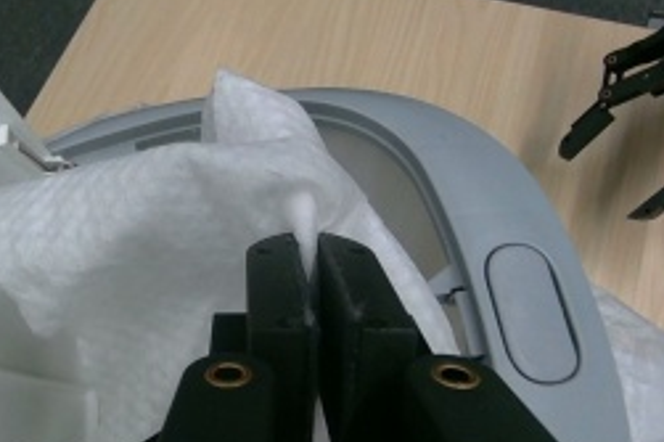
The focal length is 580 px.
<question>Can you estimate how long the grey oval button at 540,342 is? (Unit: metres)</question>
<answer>0.042</answer>
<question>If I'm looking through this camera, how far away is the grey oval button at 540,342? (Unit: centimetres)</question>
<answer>16.3</answer>
